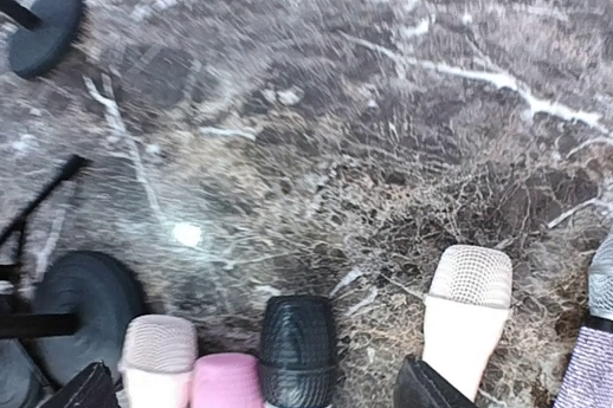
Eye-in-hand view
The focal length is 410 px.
In the camera's image, would moving the glittery microphone at (160, 355) straight to the right head it toward the black microphone at (298, 334)?

yes

Swiping the beige microphone at (468, 304) toward the gripper: left or right, from the camera's view?

left

Putting the black microphone at (298, 334) and the glittery microphone at (160, 355) in a lunchbox without changing their sideways order in the image, on which side does the black microphone at (298, 334) end up: left or right?

right

Measuring in pixels up from the bottom edge of the photo, is the pink microphone at (225, 399) at a greater height than the black microphone at (298, 334)?

no

